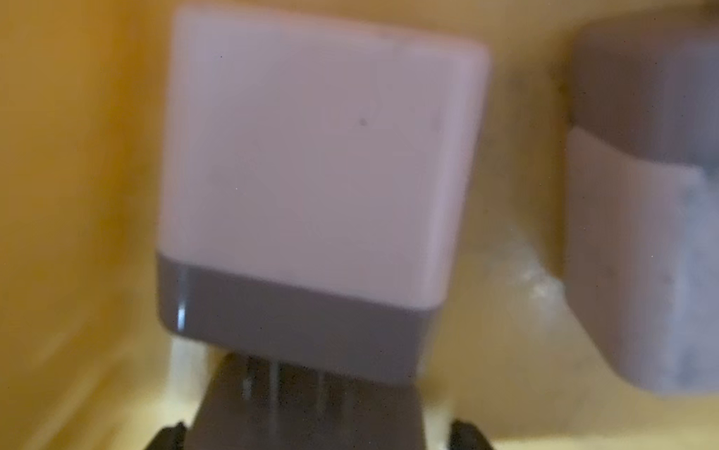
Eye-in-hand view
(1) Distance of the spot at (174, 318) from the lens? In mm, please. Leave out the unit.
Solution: 65
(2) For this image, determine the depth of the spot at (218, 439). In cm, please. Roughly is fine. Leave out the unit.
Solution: 8
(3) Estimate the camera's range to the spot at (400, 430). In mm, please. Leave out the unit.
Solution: 82
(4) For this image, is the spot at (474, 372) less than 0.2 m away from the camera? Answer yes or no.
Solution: Yes
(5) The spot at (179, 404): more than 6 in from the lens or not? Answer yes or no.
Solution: No
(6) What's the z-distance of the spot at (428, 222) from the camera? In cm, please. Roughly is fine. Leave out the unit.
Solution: 6
